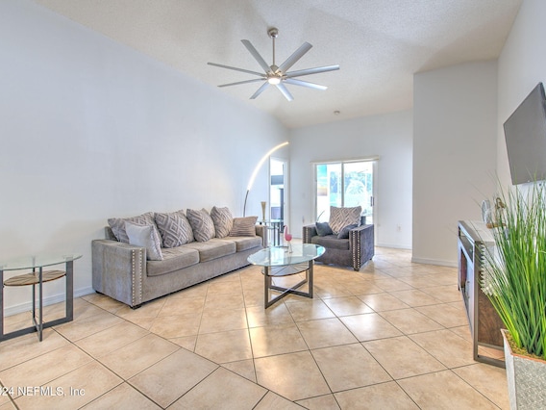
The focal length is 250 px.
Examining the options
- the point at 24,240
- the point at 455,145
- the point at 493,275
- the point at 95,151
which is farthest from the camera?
the point at 455,145

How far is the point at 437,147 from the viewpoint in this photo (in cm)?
398

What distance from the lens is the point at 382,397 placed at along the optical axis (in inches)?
55.9

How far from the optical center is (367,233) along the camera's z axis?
406 cm

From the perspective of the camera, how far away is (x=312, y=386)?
1526 millimetres

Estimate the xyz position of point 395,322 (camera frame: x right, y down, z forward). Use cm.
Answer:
(111, 106, 224)

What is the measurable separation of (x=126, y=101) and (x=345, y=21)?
297cm

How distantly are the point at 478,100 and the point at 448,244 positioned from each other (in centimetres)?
225

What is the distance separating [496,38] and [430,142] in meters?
1.48

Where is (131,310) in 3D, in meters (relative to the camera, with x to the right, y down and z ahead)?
(-1.43, 1.07, 2.67)

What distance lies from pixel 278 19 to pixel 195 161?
2.45 metres

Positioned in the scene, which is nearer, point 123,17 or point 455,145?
point 123,17

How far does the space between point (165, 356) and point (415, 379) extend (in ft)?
5.56

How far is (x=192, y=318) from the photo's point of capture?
97.1 inches

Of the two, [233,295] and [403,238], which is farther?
[403,238]

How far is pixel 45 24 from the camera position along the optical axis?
2808 mm

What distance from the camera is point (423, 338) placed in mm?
1983

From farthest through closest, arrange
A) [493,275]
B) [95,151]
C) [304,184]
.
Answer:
[304,184] → [95,151] → [493,275]

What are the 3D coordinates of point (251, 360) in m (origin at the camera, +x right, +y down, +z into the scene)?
(-0.15, 1.09, 1.80)

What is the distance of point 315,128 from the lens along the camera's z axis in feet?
21.4

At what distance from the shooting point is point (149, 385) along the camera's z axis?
1.60 metres

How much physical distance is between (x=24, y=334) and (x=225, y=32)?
3759 millimetres

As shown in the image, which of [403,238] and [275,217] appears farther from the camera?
[275,217]
